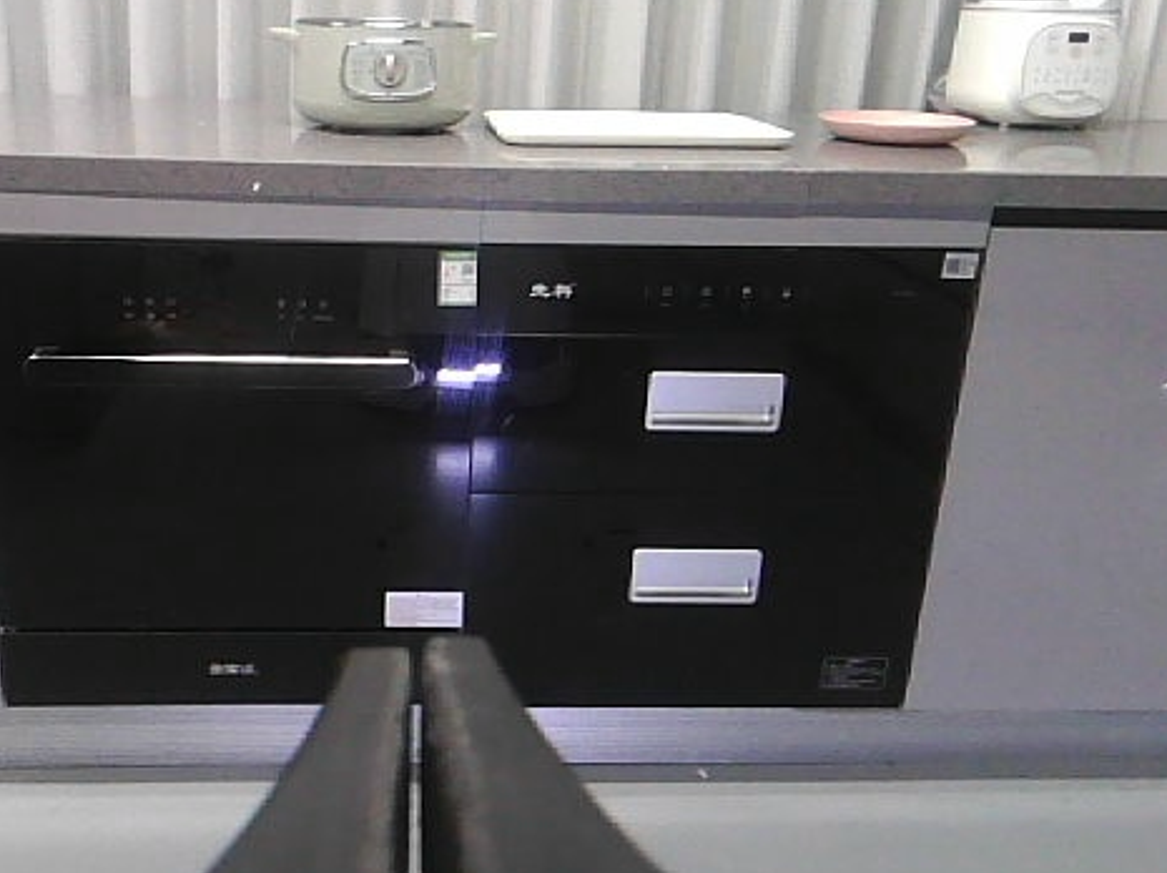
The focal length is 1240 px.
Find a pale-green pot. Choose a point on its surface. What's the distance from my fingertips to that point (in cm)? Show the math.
Where the fingertips would meet: at (409, 724), depth ~ 12.0 cm
Pale-green pot: at (382, 76), depth ~ 155.4 cm
Forward = object depth - fingertip depth = 155.4 - 12.0 = 143.4 cm
Right of the fingertips ~ -3.1 cm
Down from the fingertips ~ -45.3 cm
Total distance = sqrt(forward**2 + right**2 + down**2) = sqrt(143.4**2 + (-3.1)**2 + (-45.3)**2) = 150.4 cm
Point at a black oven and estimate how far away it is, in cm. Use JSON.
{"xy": [224, 467], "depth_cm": 150.3}
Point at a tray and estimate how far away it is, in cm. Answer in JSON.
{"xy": [638, 126], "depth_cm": 168.5}
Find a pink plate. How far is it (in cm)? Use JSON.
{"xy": [897, 126], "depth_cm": 160.7}
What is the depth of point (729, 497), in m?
1.551
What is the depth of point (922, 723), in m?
1.682
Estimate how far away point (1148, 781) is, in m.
1.698
